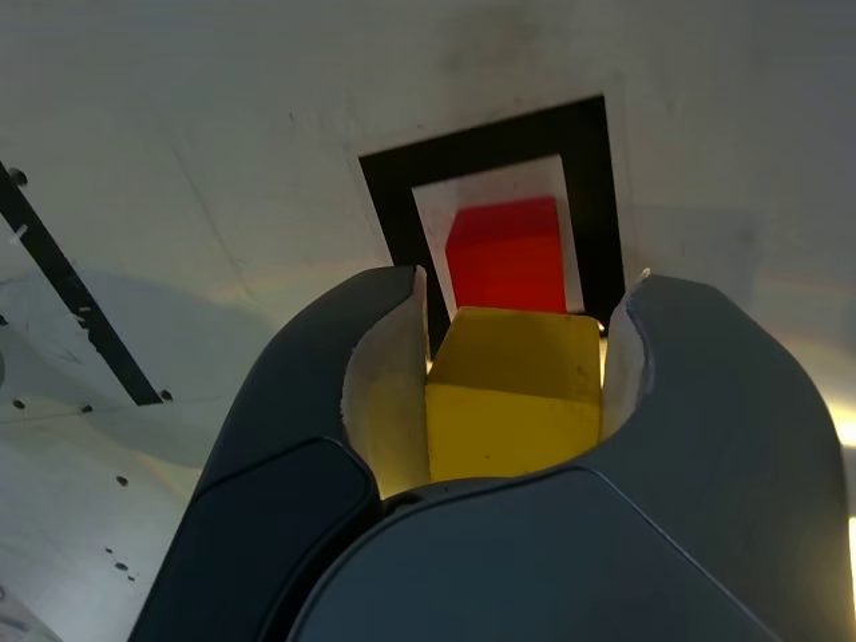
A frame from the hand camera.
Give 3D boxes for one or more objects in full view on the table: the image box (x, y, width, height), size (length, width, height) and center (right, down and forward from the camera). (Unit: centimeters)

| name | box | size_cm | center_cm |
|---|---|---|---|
| red cube | [445, 197, 121, 116] | [3.9, 2.9, 4.2] | [3.1, -2.6, 20.3] |

